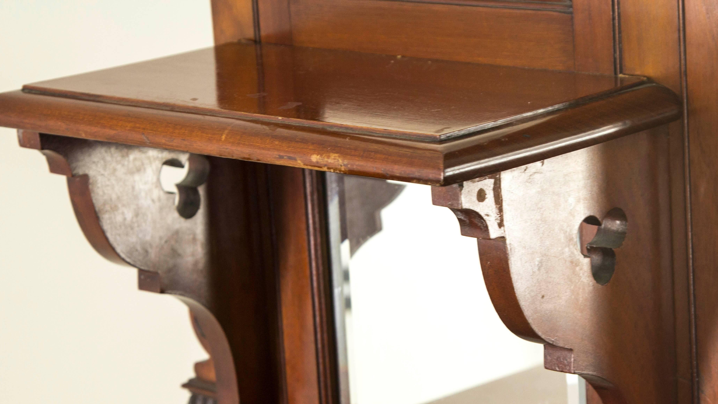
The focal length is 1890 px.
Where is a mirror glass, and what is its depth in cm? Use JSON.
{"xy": [444, 365], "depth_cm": 139.6}
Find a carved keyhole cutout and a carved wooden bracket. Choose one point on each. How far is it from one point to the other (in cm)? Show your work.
Carved keyhole cutout: pixel (602, 242), depth ≈ 118.1 cm
Carved wooden bracket: pixel (593, 291), depth ≈ 117.9 cm
Gap across the image ≈ 3.1 cm
Depth gap = 118.1 − 117.9 = 0.2 cm
Straight-line distance = √(gap across the image² + depth gap²) = √(3.1² + 0.2²) = 3.1 cm
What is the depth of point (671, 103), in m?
1.176
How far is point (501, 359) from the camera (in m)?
1.354
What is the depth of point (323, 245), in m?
1.447
